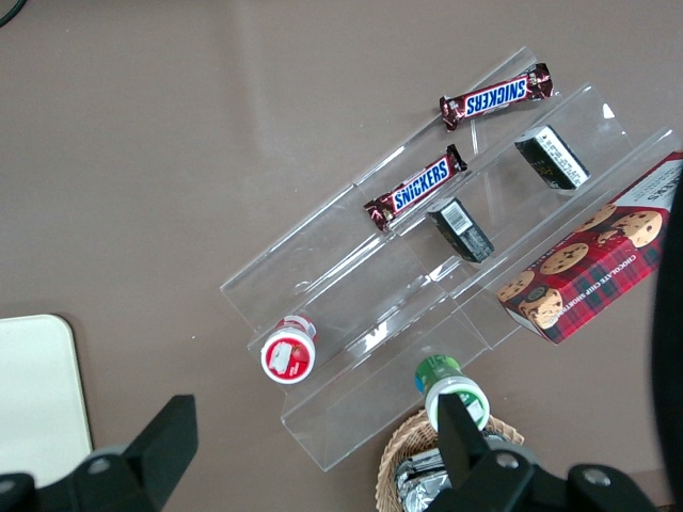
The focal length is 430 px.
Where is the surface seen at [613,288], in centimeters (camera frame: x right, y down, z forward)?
(22.7, 3.1, 36.5)

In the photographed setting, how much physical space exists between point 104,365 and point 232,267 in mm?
229

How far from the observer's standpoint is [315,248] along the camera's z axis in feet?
1.919

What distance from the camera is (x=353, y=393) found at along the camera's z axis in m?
0.513

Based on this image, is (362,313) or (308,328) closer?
(308,328)

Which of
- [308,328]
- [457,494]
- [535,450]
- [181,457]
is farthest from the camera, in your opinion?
[535,450]

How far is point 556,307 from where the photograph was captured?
365mm

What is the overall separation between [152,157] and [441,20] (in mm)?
426

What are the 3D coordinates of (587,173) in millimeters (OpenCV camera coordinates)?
(236, -79, 420)

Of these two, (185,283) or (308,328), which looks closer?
(308,328)

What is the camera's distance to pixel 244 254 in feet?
1.926

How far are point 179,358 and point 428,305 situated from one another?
14.07 inches

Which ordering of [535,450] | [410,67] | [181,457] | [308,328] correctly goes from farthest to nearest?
[535,450]
[410,67]
[308,328]
[181,457]

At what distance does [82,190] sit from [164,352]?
0.247 meters

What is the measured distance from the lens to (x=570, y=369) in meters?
0.610

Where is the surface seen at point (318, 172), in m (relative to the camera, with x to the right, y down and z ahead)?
(-0.040, -0.111, 0.581)

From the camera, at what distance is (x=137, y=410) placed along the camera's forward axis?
0.609 meters

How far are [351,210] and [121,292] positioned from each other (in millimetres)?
338

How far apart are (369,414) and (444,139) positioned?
0.372 metres

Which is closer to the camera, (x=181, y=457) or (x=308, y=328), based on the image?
(x=181, y=457)

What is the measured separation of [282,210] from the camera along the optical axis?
0.583 meters

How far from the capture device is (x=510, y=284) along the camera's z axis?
17.96 inches

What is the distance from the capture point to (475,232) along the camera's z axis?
0.421 m
